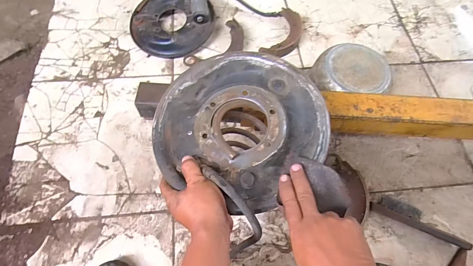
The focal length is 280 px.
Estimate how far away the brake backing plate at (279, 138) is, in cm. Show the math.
Edges: (151, 132), (330, 131)
Actual span parallel to the image plane ≈ 27.7 cm
Apparent span = √((330 − 151)² + (132 − 131)²) = 179 px
Depth = focal length × actual span ÷ apparent span = 280 × 27.7 ÷ 179 = 43.3 cm
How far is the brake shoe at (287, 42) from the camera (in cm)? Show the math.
Edges: (297, 13), (273, 55)
Actual span parallel to the image plane ≈ 15.9 cm
Apparent span = √((297 − 273)² + (55 − 13)²) = 48 px
Depth = focal length × actual span ÷ apparent span = 280 × 15.9 ÷ 48 = 92.8 cm
